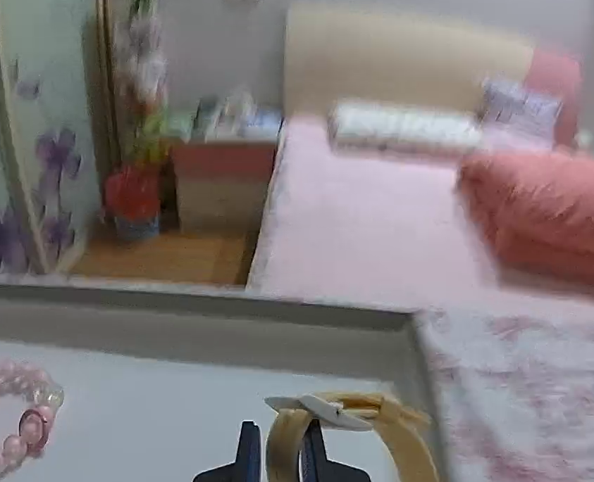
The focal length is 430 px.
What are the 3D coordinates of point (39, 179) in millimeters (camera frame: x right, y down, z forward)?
(-984, -283, 1469)

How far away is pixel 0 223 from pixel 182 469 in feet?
4.818

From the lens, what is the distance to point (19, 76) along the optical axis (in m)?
1.264

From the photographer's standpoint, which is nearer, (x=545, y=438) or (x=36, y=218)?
(x=545, y=438)

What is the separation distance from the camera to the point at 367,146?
5.374 ft

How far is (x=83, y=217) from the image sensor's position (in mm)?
1851

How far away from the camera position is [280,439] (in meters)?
0.106

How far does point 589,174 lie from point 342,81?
1.223 meters

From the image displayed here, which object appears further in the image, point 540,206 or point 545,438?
point 540,206

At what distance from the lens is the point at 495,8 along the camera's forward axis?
69.44 inches

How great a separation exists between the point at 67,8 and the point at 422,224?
1678mm

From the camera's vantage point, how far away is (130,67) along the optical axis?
1778 millimetres

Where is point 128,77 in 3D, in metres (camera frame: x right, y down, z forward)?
(-0.751, -0.787, 1.807)

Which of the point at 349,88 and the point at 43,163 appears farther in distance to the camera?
the point at 349,88

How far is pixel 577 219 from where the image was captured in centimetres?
89.4

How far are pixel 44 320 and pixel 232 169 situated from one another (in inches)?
63.92

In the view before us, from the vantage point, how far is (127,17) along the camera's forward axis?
173.6 centimetres

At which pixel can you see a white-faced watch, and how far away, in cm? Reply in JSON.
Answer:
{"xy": [284, 473], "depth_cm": 10.2}
